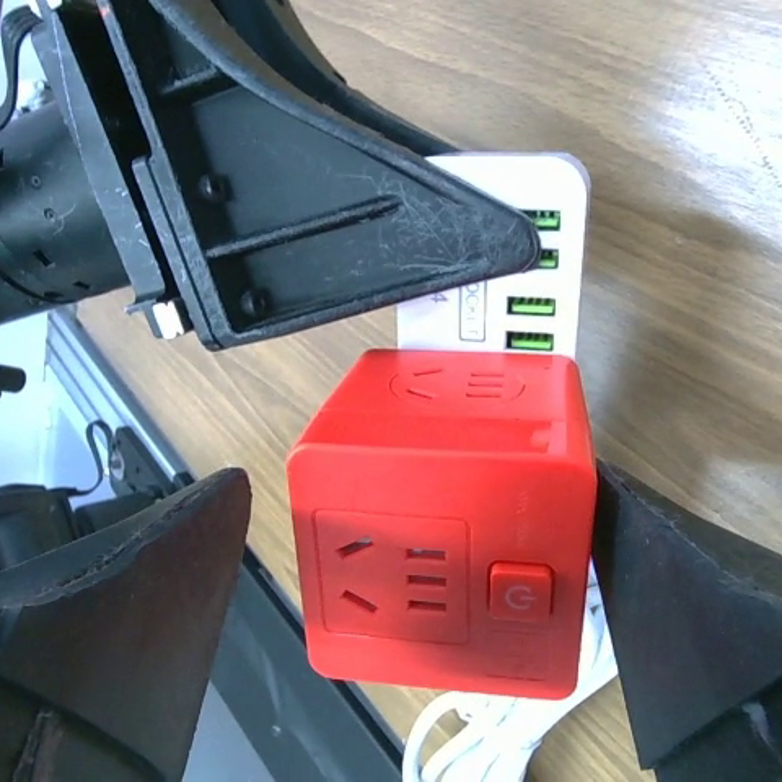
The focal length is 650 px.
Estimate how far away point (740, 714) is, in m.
0.07
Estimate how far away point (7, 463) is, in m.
0.72
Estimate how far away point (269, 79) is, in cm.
14.7
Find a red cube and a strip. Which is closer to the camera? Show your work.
Red cube: at (443, 522), depth ≈ 12.1 cm
Strip: at (474, 183), depth ≈ 15.9 cm
Comparison: 12.1 < 15.9
Closer to the camera: red cube
